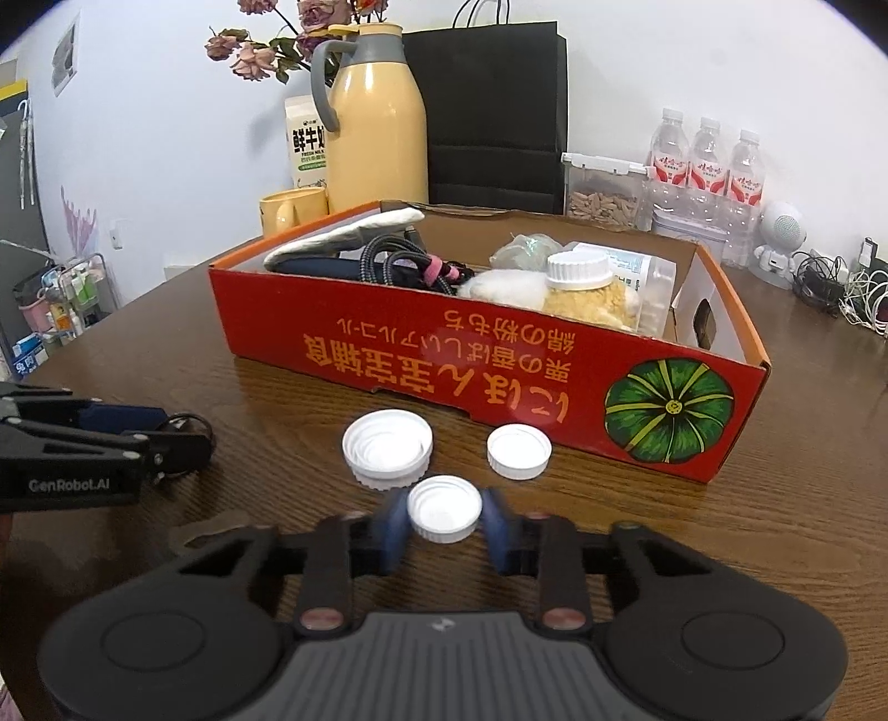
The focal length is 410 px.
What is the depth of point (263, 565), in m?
0.07
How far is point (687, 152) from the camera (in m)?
0.45
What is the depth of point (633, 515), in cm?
16.5
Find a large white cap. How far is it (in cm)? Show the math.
Location: (387, 446)
Opposite edges: (344, 457), (433, 440)
Apparent span = sqrt((433 - 344)^2 + (457 - 440)^2) = 91 px
Actual span: about 4.0 cm
Distance = focal length * actual span / apparent span = 410 * 4.0 / 91 = 18.0 cm
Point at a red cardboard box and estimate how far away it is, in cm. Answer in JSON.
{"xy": [444, 355], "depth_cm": 19.6}
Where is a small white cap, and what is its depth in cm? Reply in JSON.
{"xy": [444, 507], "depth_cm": 16.0}
